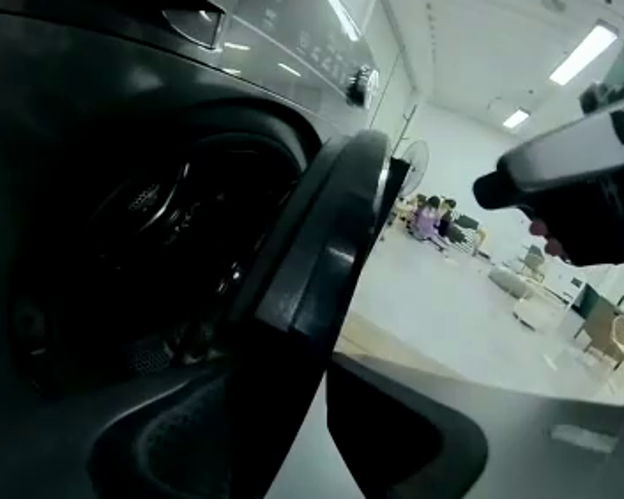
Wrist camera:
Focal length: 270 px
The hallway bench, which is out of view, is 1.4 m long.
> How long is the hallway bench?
The hallway bench is 1.4 m long.
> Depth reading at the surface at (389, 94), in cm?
336.0 cm.
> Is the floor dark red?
No, it's pale.
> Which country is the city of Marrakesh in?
Morocco
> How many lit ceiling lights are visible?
There are two lit ceiling lights.
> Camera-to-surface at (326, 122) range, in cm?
32.3 cm.
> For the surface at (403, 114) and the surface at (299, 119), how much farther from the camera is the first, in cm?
429.6 cm.
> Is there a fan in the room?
Yes, there is a fan in the background.
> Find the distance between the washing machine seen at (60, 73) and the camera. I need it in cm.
8.4 cm.
